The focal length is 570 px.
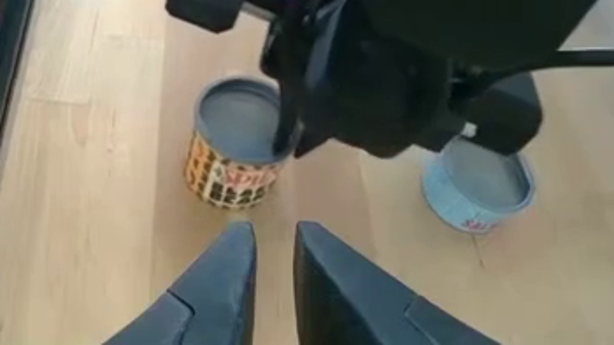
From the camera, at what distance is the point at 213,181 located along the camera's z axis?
1.135 feet

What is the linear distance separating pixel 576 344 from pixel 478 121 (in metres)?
0.194

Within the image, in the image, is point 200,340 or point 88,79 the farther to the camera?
point 88,79

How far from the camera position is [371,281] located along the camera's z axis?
81 mm

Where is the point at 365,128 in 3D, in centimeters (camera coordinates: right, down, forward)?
(2.2, -1.8, 23.1)

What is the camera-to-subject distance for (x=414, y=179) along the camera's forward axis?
0.423 m

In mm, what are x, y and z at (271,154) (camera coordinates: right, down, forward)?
(-22, -10, 336)

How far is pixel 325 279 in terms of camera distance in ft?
0.274

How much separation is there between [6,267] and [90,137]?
0.101m

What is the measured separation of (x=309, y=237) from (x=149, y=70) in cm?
33.9

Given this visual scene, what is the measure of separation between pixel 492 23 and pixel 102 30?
32.6 cm

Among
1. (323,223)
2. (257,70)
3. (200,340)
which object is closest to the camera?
(200,340)

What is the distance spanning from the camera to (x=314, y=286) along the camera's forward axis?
89 mm

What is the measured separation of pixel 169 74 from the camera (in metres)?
0.407

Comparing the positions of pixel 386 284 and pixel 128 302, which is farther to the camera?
pixel 128 302

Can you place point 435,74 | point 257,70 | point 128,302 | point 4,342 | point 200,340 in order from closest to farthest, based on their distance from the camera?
point 200,340 → point 435,74 → point 4,342 → point 128,302 → point 257,70

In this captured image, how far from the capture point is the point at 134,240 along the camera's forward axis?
1.103ft

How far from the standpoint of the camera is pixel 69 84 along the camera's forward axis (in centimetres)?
37.8

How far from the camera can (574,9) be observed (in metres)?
0.162

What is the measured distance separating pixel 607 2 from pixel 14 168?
577 millimetres

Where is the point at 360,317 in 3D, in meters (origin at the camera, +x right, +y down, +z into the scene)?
(0.006, 0.017, 0.070)

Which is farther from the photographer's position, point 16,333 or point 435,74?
point 16,333
